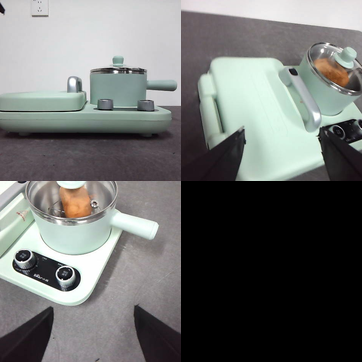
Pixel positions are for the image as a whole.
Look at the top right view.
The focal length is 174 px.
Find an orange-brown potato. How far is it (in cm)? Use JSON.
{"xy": [331, 71], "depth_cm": 39.6}
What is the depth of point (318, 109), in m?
0.31
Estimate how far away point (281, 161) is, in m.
0.27
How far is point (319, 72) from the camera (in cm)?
35.2
